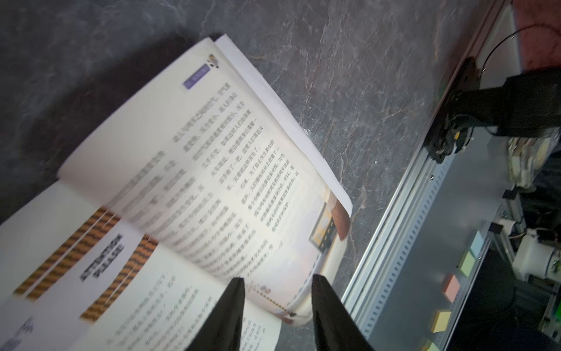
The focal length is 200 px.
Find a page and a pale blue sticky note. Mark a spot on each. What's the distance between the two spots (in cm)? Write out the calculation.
Page: pixel (191, 161), depth: about 14.4 cm
Pale blue sticky note: pixel (478, 242), depth: about 55.0 cm
Difference in the image plane: about 65.2 cm
Depth difference = 55.0 - 14.4 = 40.6 cm
Total distance = sqrt(difference in the image plane^2 + depth difference^2) = sqrt(65.2^2 + 40.6^2) = 76.8 cm
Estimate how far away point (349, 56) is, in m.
0.252
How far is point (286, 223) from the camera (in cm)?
19.6
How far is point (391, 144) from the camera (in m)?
0.319
